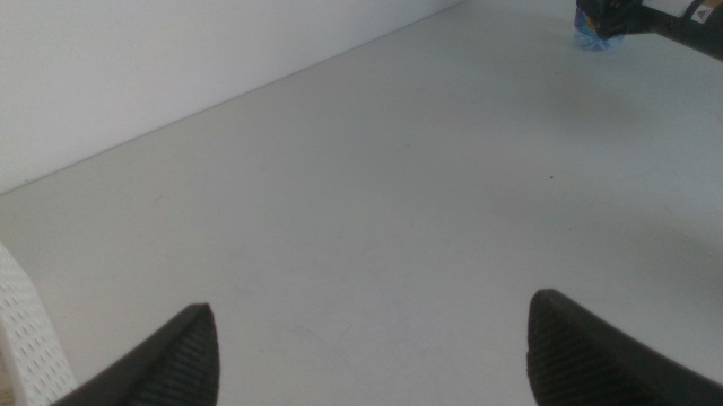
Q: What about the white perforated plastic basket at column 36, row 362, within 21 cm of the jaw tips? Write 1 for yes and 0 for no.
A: 0
